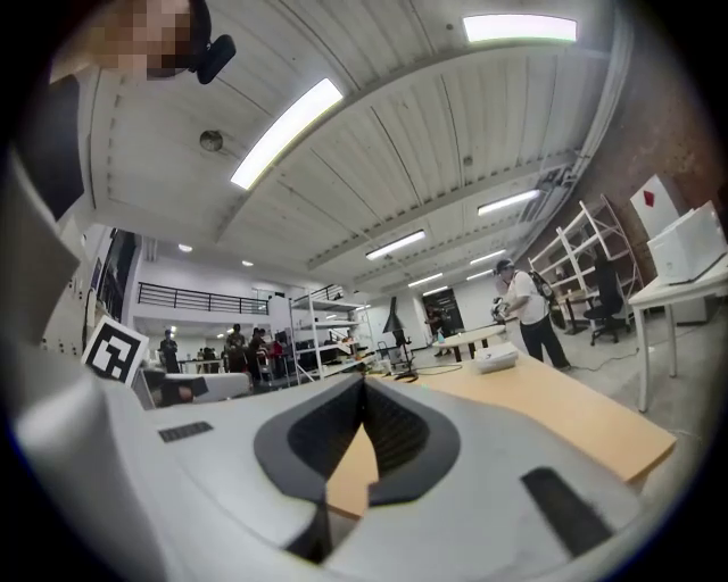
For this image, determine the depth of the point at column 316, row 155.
approximately 157.1 centimeters
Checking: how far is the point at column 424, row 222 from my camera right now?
approximately 321.5 centimeters
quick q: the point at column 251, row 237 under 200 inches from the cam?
yep
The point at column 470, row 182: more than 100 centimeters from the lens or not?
yep
